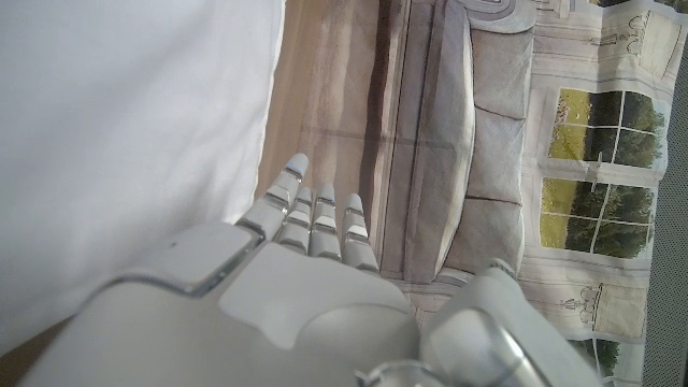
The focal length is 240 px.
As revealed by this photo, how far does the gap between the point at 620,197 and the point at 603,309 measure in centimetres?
24.9

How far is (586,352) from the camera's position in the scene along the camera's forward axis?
56.0 centimetres

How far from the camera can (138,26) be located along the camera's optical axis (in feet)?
0.361

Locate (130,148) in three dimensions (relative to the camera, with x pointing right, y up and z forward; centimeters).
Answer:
(-11.0, 2.5, 12.0)

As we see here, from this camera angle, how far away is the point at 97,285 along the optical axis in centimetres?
11.6

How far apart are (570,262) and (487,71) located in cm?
46.5

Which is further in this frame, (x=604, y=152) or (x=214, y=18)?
(x=604, y=152)

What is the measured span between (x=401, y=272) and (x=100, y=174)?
1.702 feet

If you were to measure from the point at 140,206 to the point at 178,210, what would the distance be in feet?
0.111

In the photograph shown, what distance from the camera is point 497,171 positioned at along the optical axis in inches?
20.93

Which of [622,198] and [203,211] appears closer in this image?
[203,211]

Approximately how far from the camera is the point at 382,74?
53.6 centimetres

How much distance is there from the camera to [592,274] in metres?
0.567

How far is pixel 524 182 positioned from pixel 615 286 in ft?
1.019

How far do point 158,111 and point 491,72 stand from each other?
0.646m

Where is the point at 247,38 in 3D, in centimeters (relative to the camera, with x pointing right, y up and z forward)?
(-9.2, 13.8, 21.7)

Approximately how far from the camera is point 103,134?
10.5cm

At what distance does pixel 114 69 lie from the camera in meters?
0.103

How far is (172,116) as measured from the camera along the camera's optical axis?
5.71 inches

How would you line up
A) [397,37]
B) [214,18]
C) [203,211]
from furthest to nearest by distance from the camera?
1. [397,37]
2. [203,211]
3. [214,18]

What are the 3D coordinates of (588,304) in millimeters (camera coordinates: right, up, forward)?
(579, -228, 575)

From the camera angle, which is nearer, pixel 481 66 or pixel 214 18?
pixel 214 18

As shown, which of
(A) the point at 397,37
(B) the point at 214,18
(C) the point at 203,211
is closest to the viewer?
(B) the point at 214,18
